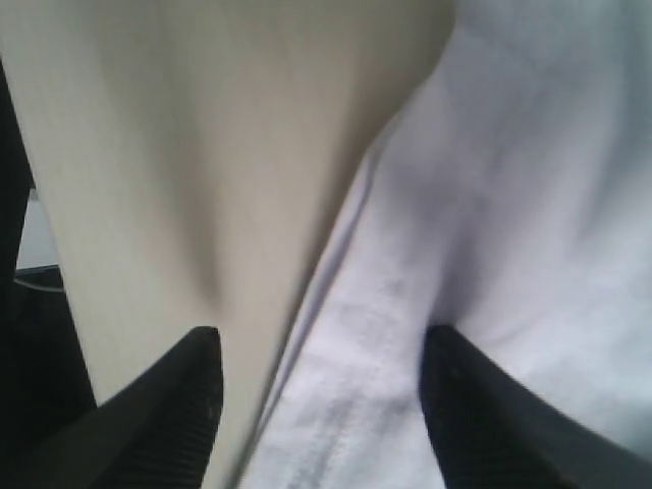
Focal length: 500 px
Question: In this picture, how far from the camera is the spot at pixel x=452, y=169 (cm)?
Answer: The camera is 10 centimeters from the spot at pixel x=452, y=169.

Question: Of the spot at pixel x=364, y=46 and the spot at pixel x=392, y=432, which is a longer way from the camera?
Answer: It would be the spot at pixel x=392, y=432.

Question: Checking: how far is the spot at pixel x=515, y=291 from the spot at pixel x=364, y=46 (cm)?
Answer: 6 centimeters

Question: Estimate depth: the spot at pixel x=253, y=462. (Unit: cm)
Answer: Estimated at 14 centimeters.

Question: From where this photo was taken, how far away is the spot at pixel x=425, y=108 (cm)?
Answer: About 10 centimeters.

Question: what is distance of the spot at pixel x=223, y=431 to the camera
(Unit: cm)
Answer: Roughly 14 centimeters.

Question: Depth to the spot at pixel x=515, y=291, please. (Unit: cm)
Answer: 11 centimeters.

